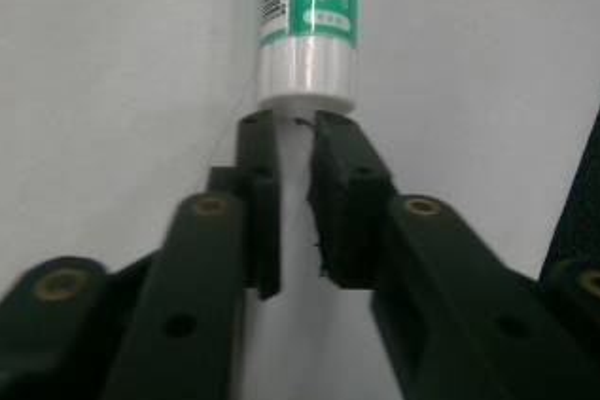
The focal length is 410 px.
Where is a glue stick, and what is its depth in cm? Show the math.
Location: (307, 35)
Edge pixels: (262, 36), (354, 36)
Span in the image = 354 - 262 = 92 px
Real span: about 2.2 cm
Distance = focal length * real span / span in the image = 410 * 2.2 / 92 = 9.8 cm
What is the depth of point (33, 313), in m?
0.06
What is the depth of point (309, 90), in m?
0.09
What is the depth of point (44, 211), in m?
0.10
